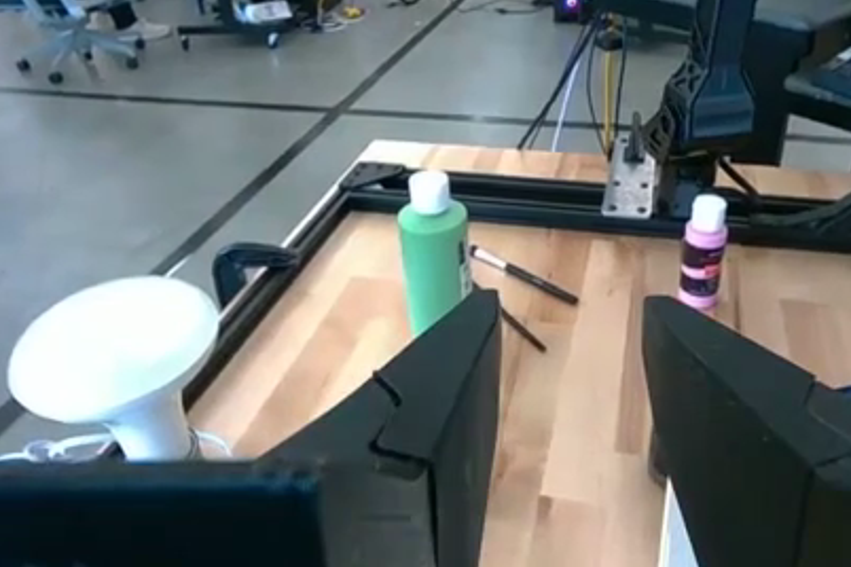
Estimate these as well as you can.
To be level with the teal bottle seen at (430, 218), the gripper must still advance 0.349 m.
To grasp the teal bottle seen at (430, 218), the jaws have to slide left.
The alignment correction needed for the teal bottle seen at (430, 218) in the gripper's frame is 0.067 m to the left and 0.120 m down.
